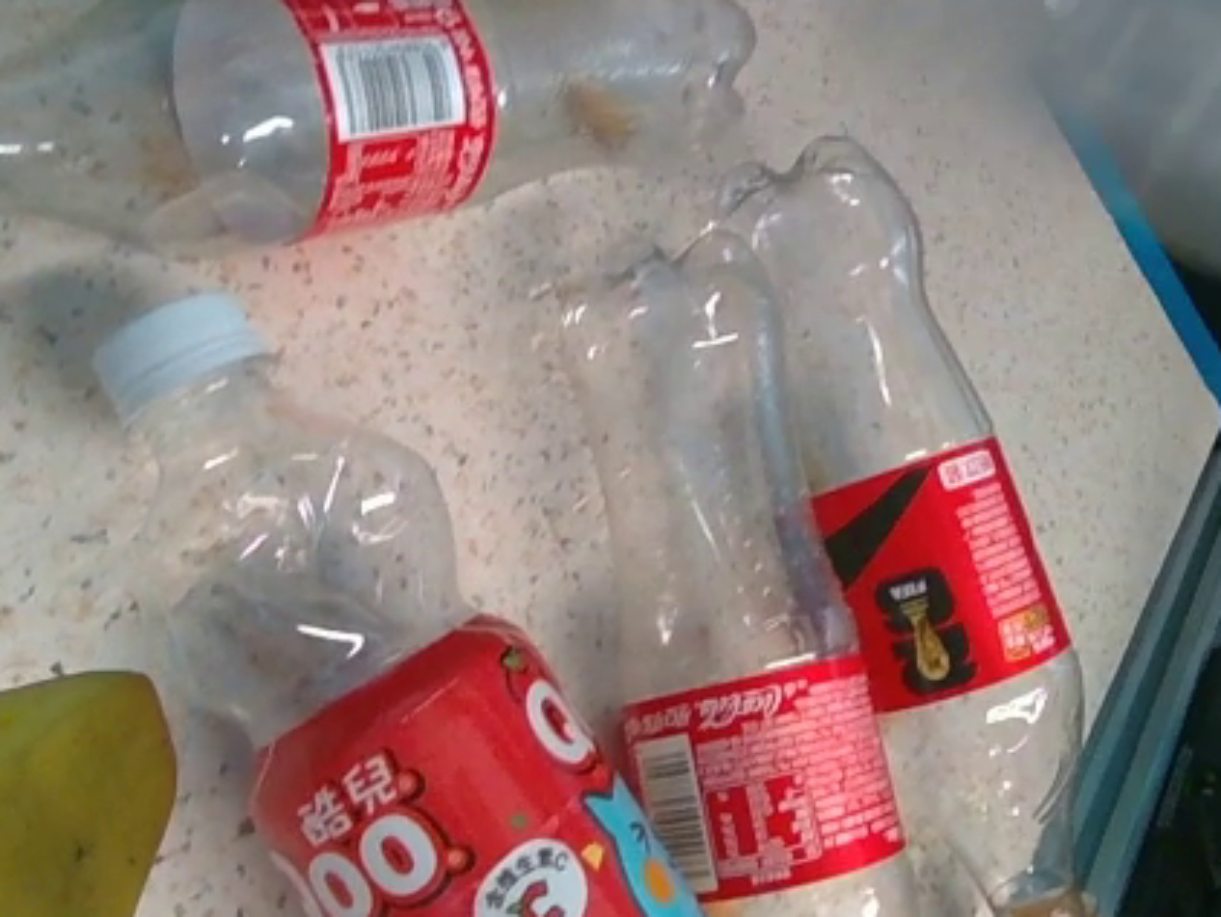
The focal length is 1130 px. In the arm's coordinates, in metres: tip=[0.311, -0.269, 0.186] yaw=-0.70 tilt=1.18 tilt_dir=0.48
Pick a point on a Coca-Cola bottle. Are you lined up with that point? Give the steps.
Coca-Cola bottle: pixel (235, 105)
Spot straight below the gripper: (87, 880)
Offset right in the image ≈ -0.026 m (measured in the arm's xy plane; from this camera angle, the point appears right of the landing spot)
Offset up in the image ≈ 0.135 m
Image right, in the arm's axes = (cos(yaw), sin(yaw)) = (cos(-0.70), sin(-0.70)) = (0.765, -0.644)
Image up, in the arm's axes = (-sin(yaw), cos(yaw)) = (0.644, 0.765)
Move = offset right × image right + offset up × image up = -0.026 × (0.765, -0.644) + 0.135 × (0.644, 0.765) = (0.067, 0.120) m
New position = tip + move = (0.311, -0.269) + (0.067, 0.120) = (0.378, -0.149) m
Length of the move = √(0.067² + 0.120²) = 0.137 m
Lined up (within 0.02 m)? 0.137 ≥ 0.02, so no
